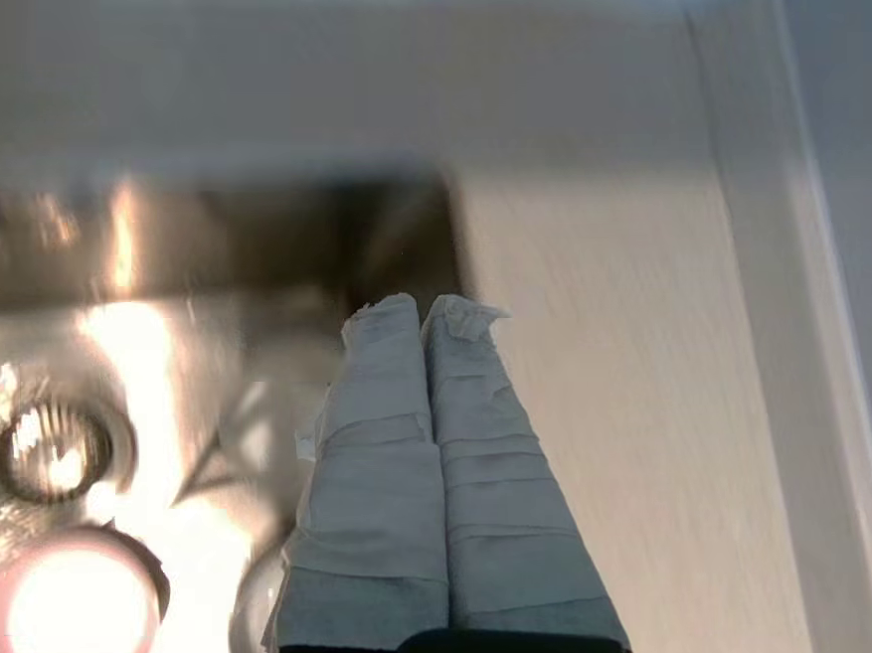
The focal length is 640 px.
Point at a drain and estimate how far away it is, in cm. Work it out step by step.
Position in the image: (51, 451)
Endpoints: (29, 404), (72, 499)
Span in the image = √((72 - 29)² + (499 - 404)²) = 104 px
Actual span ≈ 8.1 cm
Depth = focal length · actual span / span in the image = 640 · 8.1 / 104 = 49.8 cm
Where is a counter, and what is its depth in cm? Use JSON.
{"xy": [612, 448], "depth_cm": 35.0}
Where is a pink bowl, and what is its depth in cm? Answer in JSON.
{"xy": [61, 607], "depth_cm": 48.1}
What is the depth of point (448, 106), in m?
0.353
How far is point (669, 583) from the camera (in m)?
0.343
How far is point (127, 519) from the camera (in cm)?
50.7
